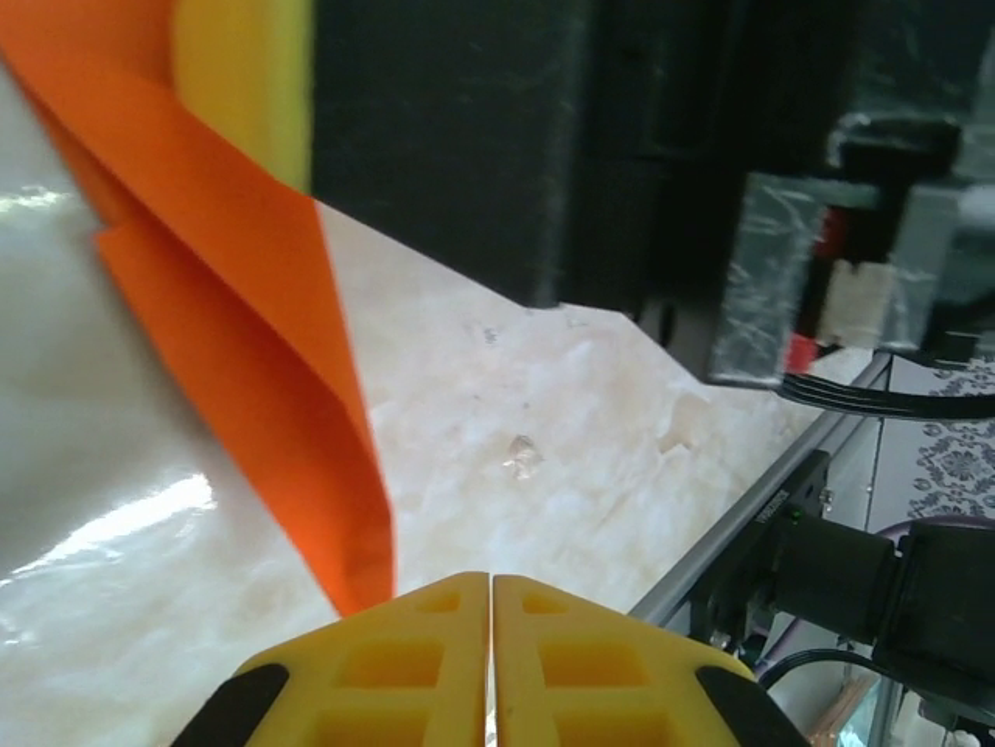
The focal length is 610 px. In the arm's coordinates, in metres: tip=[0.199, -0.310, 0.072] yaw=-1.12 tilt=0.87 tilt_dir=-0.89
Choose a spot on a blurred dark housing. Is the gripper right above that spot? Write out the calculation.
Blurred dark housing: pixel (467, 140)
Going straight down, the gripper lands at: (289, 490)
Offset right in the image ≈ -0.008 m (measured parallel to the ground, though from here the point appears right of the landing spot)
Offset up in the image ≈ 0.066 m
Image right, in the arm's axes = (cos(yaw), sin(yaw)) = (cos(-1.12), sin(-1.12)) = (0.436, -0.900)
Image up, in the arm's axes = (-sin(yaw), cos(yaw)) = (0.900, 0.436)
Move = offset right · image right + offset up · image up = -0.008 · (0.436, -0.900) + 0.066 · (0.900, 0.436) = (0.056, 0.036) m
Target = tip + move = (0.199, -0.310) + (0.056, 0.036) = (0.255, -0.274) m
Distance to move = √(0.056² + 0.036²) = 0.067 m
Lined up (within 0.02 m)? 0.067 ≥ 0.02, so no
